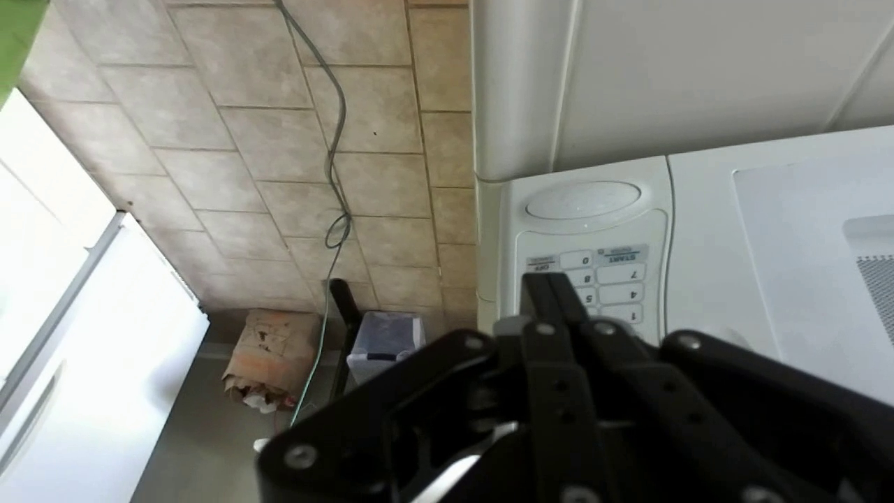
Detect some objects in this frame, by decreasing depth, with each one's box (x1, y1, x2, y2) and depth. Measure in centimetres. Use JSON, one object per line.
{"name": "brown paper bag", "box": [223, 309, 319, 405], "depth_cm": 239.4}
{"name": "white plastic container", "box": [346, 312, 425, 384], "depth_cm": 239.3}
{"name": "white refrigerator", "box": [0, 92, 208, 503], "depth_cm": 189.7}
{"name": "white microwave", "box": [478, 127, 894, 404], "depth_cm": 24.6}

